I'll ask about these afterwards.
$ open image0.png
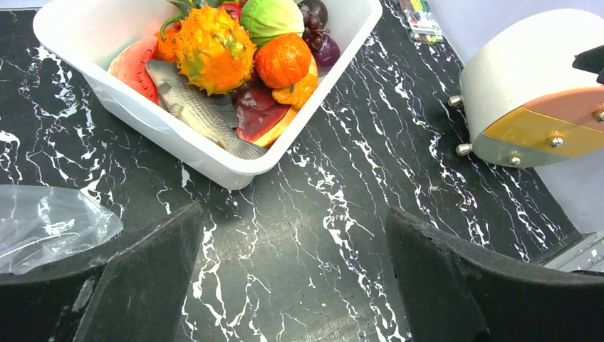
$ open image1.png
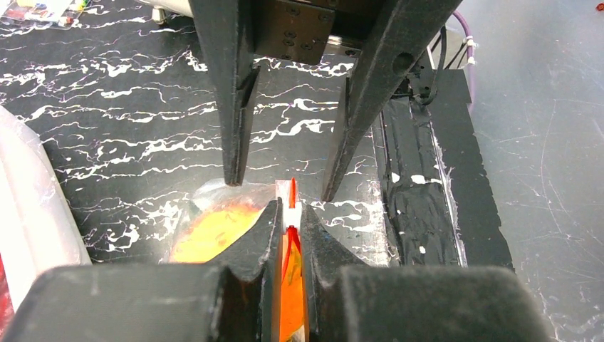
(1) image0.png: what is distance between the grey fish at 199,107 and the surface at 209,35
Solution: 92 millimetres
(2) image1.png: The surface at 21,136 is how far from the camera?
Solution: 394 millimetres
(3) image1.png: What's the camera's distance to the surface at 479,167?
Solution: 392 millimetres
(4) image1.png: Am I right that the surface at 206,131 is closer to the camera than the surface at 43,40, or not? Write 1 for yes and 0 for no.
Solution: 1
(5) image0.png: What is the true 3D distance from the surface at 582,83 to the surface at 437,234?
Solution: 516 millimetres
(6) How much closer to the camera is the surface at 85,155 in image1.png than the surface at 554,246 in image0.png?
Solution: 168 millimetres
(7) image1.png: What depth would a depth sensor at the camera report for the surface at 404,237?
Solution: 365 millimetres
